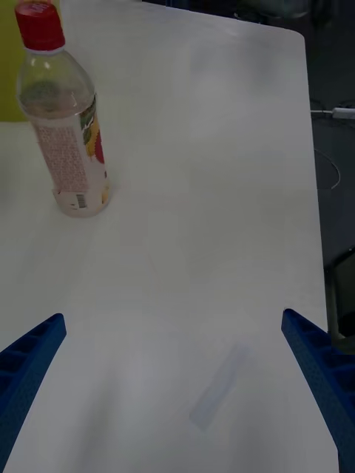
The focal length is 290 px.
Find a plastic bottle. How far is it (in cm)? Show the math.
Location: (66, 117)
Edge pixels: (28, 119), (96, 93)
Span in pixels = √((96 - 28)² + (119 - 93)²) = 73 px
True span ≈ 6.4 cm
Depth = focal length × true span / span in pixels = 290 × 6.4 / 73 = 25.4 cm
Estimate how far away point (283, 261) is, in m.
0.351
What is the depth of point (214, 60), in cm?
60.5
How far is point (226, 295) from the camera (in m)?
0.323
